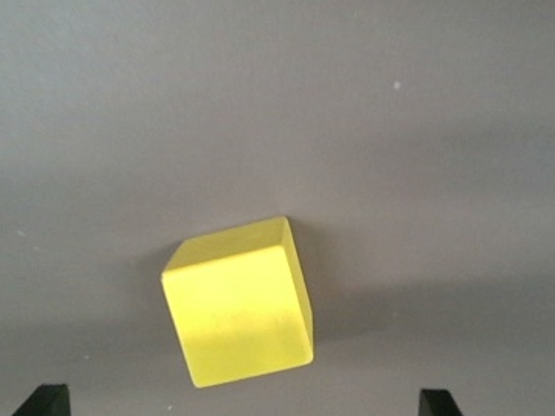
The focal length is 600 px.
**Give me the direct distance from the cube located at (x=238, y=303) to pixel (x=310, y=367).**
The cube located at (x=238, y=303) and pixel (x=310, y=367) sit about 0.075 metres from each other.

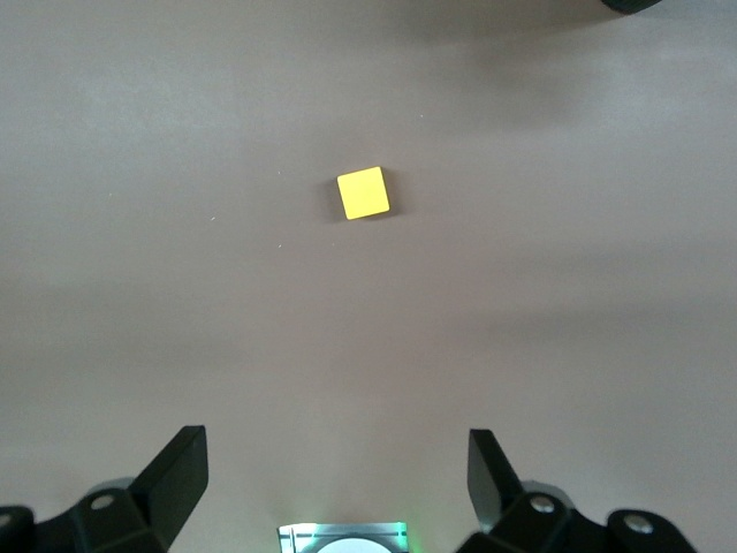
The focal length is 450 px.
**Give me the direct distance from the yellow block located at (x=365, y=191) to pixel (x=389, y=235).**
The yellow block located at (x=365, y=191) and pixel (x=389, y=235) sit about 0.079 metres from each other.

